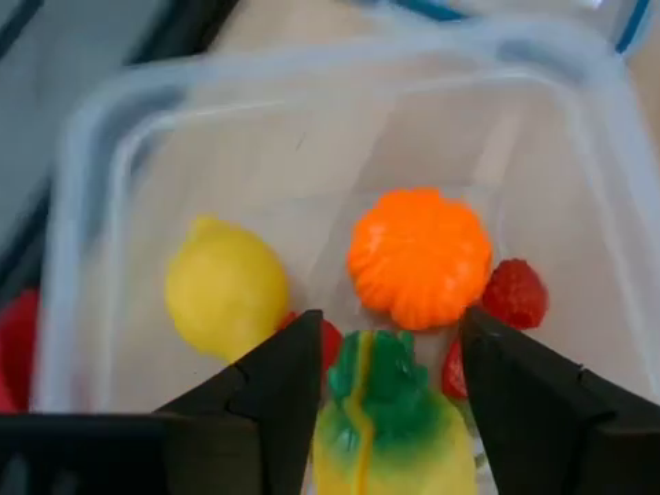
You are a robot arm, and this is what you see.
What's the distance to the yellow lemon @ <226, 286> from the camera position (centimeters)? About 14.5 cm.
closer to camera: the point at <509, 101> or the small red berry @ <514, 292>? The nearer one is the small red berry @ <514, 292>.
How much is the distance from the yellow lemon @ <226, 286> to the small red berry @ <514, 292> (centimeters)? About 10.0 cm.
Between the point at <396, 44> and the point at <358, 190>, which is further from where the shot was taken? the point at <358, 190>
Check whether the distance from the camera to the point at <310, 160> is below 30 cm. Yes
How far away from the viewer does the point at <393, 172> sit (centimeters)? Roughly 19.7 cm from the viewpoint.
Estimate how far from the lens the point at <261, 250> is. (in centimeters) I'd estimate 16.0 cm.
